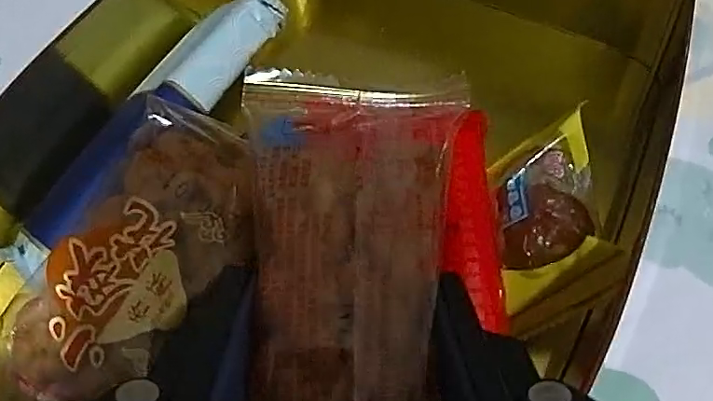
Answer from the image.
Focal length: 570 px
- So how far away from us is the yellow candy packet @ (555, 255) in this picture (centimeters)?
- about 13.0 centimetres
